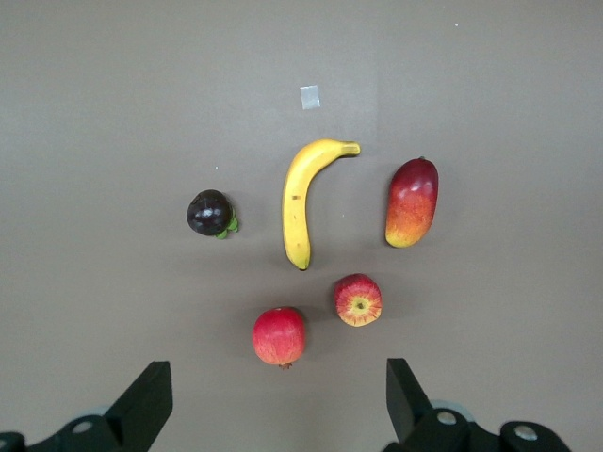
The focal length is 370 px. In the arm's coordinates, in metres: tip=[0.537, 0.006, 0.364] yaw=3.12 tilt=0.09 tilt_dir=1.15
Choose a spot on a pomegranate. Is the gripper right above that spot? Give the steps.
Pomegranate: at (279, 330)
Going straight down, the gripper lands at: (305, 232)
Offset right in the image ≈ -0.036 m
Offset up in the image ≈ -0.126 m
Image right, in the arm's axes = (cos(yaw), sin(yaw)) = (cos(3.12), sin(3.12)) = (-1.000, 0.022)
Image up, in the arm's axes = (-sin(yaw), cos(yaw)) = (-0.022, -1.000)
Move = offset right × image right + offset up × image up = -0.036 × (-1.000, 0.022) + (-0.126) × (-0.022, -1.000) = (0.039, 0.125) m
Target = tip + move = (0.537, 0.006) + (0.039, 0.125) = (0.576, 0.131) m
Length of the move = √(0.039² + 0.125²) = 0.131 m
Lined up (within 0.02 m)? 0.131 ≥ 0.02, so no
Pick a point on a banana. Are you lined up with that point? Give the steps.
Banana: at (321, 153)
Going straight down, the gripper lands at: (305, 232)
Offset right in the image ≈ 0.023 m
Offset up in the image ≈ 0.107 m
Image right, in the arm's axes = (cos(yaw), sin(yaw)) = (cos(3.12), sin(3.12)) = (-1.000, 0.022)
Image up, in the arm's axes = (-sin(yaw), cos(yaw)) = (-0.022, -1.000)
Move = offset right × image right + offset up × image up = 0.023 × (-1.000, 0.022) + 0.107 × (-0.022, -1.000) = (-0.025, -0.106) m
Target = tip + move = (0.537, 0.006) + (-0.025, -0.106) = (0.512, -0.100) m
Length of the move = √((-0.025)² + (-0.106)²) = 0.109 m
Lined up (within 0.02 m)? 0.109 ≥ 0.02, so no
